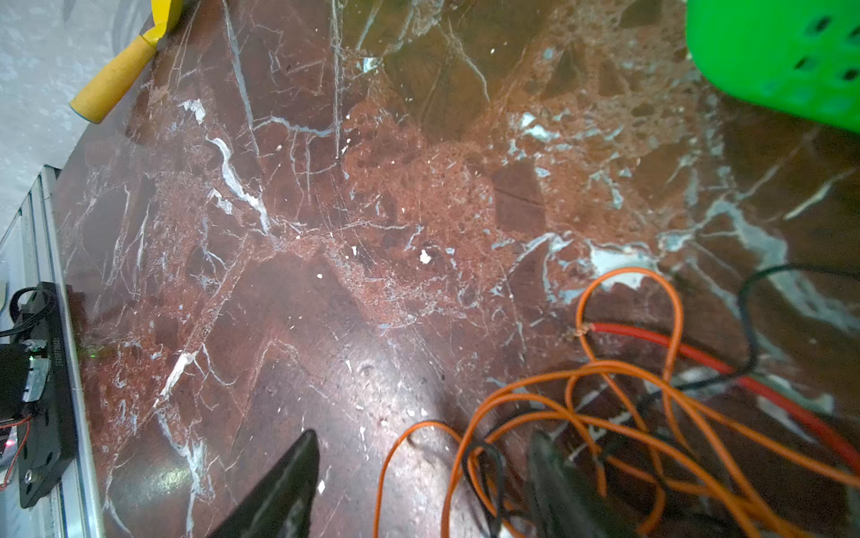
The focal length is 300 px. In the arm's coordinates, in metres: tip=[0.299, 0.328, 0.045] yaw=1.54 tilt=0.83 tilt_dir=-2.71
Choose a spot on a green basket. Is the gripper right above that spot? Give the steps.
Green basket: pixel (775, 51)
Spot straight below the gripper: (452, 422)
Gap right in the image: about 0.101 m
Gap up in the image: about 0.094 m
Image right, in the arm's axes = (cos(yaw), sin(yaw)) = (cos(1.54), sin(1.54)) = (0.031, 1.000)
Image up, in the arm's axes = (-sin(yaw), cos(yaw)) = (-1.000, 0.031)
Move = gap right * image right + gap up * image up = 0.101 * (0.031, 1.000) + 0.094 * (-1.000, 0.031) = (-0.091, 0.104) m
New position = tip + move = (0.299, 0.328) + (-0.091, 0.104) = (0.208, 0.432) m
Length of the move = sqrt((-0.091)^2 + 0.104^2) = 0.138 m
Lined up (within 0.02 m)? 0.138 >= 0.02, so no
